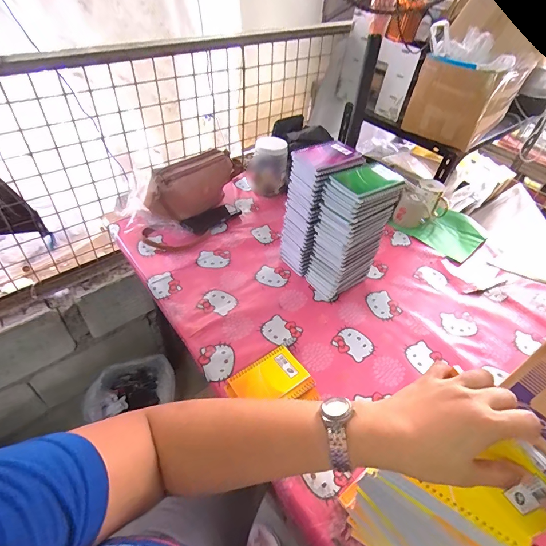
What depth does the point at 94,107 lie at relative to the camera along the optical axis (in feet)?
2.70

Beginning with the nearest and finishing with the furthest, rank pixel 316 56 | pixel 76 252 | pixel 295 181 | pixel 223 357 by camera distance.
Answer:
1. pixel 223 357
2. pixel 295 181
3. pixel 76 252
4. pixel 316 56

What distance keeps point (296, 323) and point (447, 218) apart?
24.00 inches

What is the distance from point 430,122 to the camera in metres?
1.05

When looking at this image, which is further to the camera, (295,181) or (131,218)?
(131,218)

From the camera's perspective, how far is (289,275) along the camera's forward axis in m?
0.87

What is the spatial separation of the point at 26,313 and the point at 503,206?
1.87m

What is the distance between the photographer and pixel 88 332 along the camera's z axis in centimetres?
111.6

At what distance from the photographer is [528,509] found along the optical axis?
0.30 meters

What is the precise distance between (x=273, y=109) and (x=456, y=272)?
0.77 m

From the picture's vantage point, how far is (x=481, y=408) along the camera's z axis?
276 mm

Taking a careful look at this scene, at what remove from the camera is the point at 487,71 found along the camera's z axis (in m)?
0.91

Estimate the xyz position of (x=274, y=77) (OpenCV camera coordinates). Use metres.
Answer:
(0.005, -0.619, 1.098)

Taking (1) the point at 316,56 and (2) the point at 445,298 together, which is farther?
(1) the point at 316,56

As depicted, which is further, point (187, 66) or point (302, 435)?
point (187, 66)

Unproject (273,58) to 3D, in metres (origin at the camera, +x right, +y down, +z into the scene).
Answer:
(0.003, -0.654, 1.054)

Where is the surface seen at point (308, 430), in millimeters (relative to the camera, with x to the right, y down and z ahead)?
(31, 134, 296)

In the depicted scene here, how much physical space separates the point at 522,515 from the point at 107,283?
107.5 centimetres

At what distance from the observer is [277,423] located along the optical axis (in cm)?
30.3

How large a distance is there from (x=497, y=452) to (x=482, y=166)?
1.55 metres

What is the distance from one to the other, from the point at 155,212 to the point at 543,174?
1728 mm

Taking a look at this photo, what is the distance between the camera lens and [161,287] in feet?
2.65

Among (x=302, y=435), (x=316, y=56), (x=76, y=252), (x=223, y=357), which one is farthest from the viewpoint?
(x=316, y=56)
